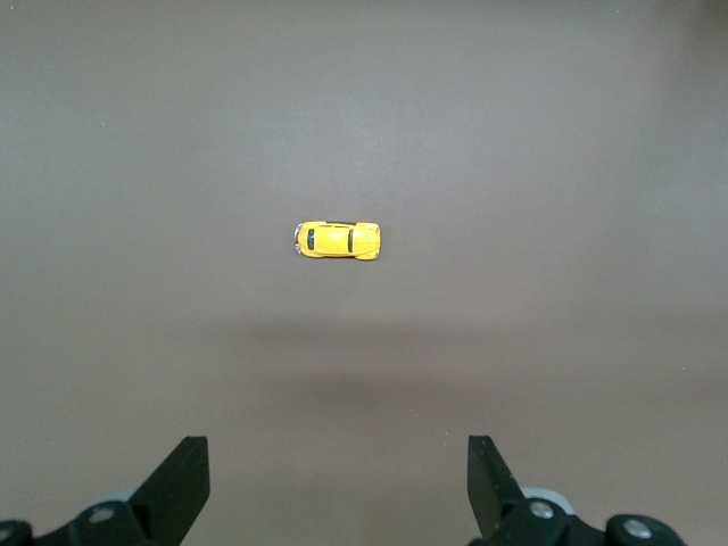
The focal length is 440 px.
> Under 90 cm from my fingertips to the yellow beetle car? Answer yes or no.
Yes.
